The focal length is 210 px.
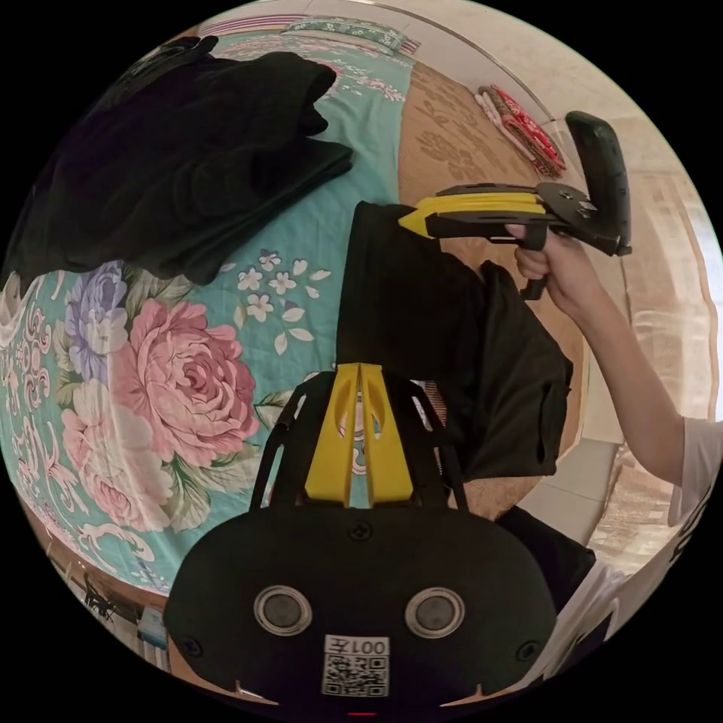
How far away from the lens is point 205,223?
125 millimetres

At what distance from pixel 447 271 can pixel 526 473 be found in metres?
0.537

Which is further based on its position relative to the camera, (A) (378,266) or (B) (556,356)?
(B) (556,356)

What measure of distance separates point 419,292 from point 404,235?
0.283 feet

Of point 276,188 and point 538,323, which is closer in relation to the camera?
point 276,188

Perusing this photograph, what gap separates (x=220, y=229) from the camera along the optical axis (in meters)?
0.135

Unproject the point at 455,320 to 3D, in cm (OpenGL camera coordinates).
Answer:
(14.0, 7.4, -31.3)

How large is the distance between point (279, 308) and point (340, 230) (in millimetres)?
130

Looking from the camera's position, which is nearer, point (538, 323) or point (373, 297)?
point (373, 297)

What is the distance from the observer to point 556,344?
20.97 inches

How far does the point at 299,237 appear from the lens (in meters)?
0.218

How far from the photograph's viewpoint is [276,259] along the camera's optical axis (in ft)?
0.682

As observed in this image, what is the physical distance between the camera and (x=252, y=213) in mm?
150

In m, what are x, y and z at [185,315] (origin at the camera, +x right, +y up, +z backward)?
(-0.183, 0.052, -0.166)

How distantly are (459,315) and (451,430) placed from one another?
0.600 feet

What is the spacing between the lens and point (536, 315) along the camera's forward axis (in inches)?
18.91

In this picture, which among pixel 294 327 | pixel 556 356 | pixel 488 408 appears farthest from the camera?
pixel 556 356

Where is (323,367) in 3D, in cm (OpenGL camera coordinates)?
(-4.6, 0.1, -22.7)

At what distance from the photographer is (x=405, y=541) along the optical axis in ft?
0.144

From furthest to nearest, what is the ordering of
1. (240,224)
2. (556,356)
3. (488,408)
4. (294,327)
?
(556,356) → (488,408) → (294,327) → (240,224)

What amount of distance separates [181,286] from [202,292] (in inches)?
1.06

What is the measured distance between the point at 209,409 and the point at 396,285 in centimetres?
26.1

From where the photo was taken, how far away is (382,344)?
256 millimetres
